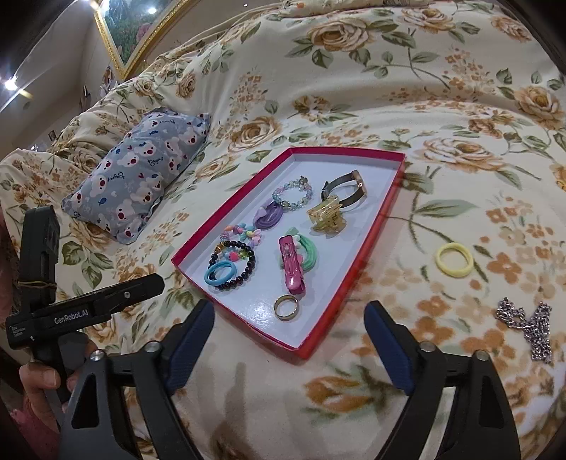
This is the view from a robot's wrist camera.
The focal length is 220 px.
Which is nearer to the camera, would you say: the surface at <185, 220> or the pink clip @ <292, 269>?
pink clip @ <292, 269>
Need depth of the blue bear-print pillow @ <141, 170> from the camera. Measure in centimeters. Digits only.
52.9
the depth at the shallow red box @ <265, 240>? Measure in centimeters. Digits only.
26.5
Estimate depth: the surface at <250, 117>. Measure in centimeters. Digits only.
57.8
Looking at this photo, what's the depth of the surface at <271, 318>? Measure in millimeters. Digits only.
187
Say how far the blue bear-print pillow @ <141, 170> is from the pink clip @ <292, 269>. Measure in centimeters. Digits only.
61.1
